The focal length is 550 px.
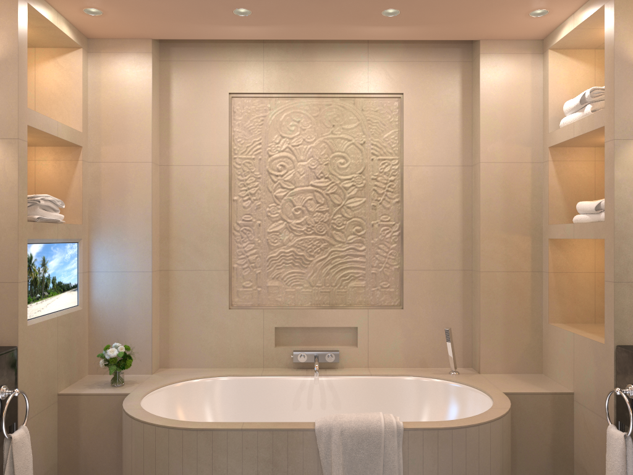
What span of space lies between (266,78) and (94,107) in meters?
1.03

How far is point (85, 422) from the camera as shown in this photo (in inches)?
111

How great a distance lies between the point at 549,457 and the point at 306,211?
1.90 m

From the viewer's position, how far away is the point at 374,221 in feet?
11.1

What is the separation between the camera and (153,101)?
3229 mm

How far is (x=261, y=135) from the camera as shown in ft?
11.1

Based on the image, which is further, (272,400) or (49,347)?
(272,400)

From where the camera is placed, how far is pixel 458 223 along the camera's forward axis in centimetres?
337

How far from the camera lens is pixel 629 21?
8.07ft

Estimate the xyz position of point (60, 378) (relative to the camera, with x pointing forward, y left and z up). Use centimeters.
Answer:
(285, 133, -73)

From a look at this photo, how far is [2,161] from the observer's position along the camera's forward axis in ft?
8.00

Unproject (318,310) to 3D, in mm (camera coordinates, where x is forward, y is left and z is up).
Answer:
(3359, -13, -449)

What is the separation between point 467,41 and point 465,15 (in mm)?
518

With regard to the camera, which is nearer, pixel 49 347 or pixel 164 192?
pixel 49 347

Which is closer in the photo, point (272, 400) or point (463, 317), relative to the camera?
point (272, 400)

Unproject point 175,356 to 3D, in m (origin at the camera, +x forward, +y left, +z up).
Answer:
(3.35, 0.86, -0.73)

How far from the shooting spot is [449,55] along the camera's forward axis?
3366mm

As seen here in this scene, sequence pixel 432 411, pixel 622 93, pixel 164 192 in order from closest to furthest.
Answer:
pixel 622 93, pixel 432 411, pixel 164 192

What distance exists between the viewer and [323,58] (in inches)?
132

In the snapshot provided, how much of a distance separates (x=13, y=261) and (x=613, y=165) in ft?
8.91

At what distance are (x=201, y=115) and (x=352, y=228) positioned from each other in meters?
1.16

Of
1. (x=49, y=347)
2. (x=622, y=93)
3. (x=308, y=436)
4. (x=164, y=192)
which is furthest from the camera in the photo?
(x=164, y=192)

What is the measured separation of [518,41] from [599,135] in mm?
806
